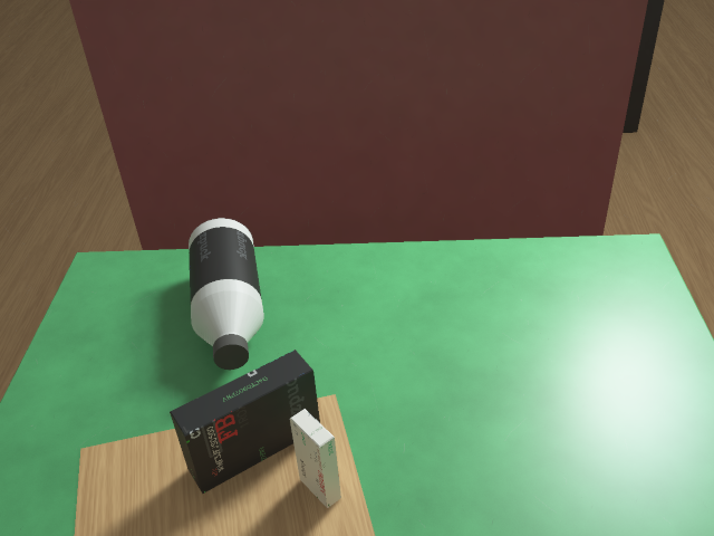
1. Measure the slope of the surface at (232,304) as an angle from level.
approx. 35 degrees
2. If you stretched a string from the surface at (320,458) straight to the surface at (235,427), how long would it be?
approx. 7.5 cm
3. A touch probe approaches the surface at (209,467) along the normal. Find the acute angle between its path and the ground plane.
approx. 0 degrees
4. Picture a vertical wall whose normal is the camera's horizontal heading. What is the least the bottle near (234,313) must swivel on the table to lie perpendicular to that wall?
approx. 9 degrees
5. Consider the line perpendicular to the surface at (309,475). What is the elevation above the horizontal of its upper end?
approx. 0 degrees
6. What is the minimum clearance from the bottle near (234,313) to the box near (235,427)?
approx. 5.4 cm
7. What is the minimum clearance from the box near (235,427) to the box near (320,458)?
approx. 3.1 cm
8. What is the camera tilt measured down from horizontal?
approx. 39 degrees
